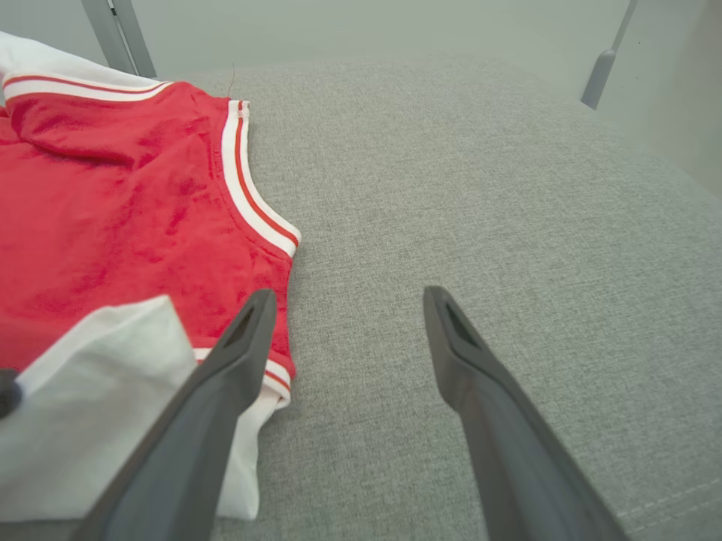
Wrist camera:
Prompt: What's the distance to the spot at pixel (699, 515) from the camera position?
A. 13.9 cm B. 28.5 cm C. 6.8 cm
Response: A

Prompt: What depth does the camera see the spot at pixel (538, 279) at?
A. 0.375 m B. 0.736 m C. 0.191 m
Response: C

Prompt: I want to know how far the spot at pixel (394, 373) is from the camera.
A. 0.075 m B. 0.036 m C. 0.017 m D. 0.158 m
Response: D

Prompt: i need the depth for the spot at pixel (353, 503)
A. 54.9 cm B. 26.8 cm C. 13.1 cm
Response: C

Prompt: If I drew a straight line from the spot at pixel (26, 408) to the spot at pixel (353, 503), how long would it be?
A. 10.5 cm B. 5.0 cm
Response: A

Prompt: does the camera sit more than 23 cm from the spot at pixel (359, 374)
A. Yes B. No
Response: B

